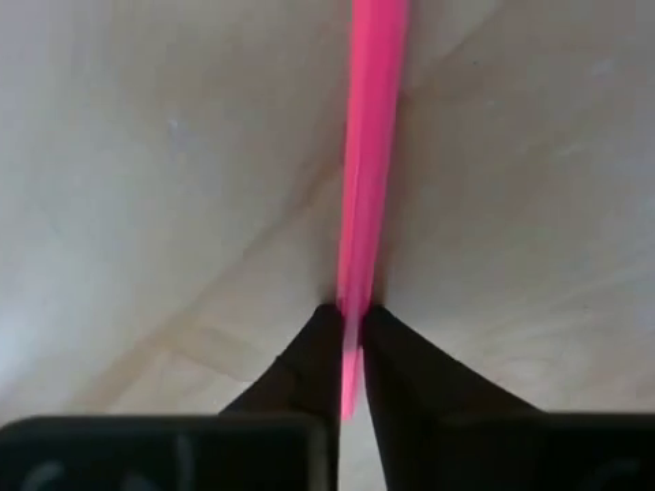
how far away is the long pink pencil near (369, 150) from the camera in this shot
Around 0.070 meters.
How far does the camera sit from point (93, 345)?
Around 0.103 meters.
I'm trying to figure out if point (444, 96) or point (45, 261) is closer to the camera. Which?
Point (444, 96).
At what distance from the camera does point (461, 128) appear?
Around 0.066 meters.
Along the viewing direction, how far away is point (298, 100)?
Around 0.064 meters.
